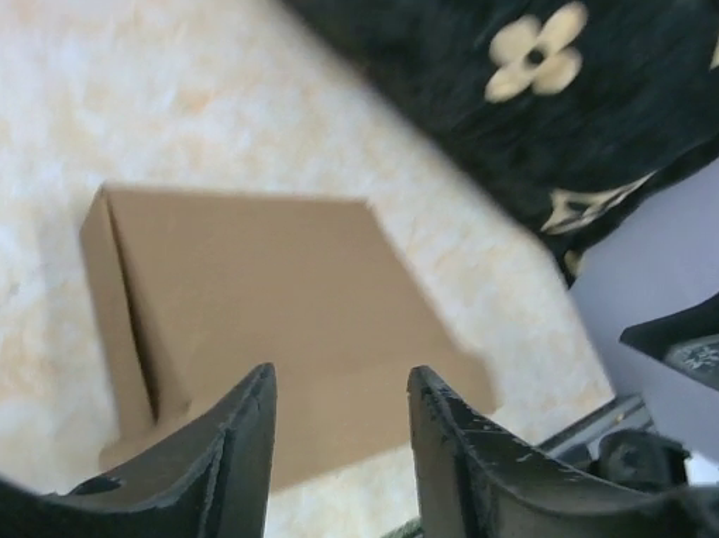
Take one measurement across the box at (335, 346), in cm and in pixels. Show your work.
Actual span ≈ 29.2 cm
Endpoints: (101, 331), (469, 355)
Span in the image = √((469 - 101)² + (355 - 331)²) = 369 px
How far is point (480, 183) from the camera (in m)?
0.784
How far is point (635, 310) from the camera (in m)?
0.842
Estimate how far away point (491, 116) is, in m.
0.669
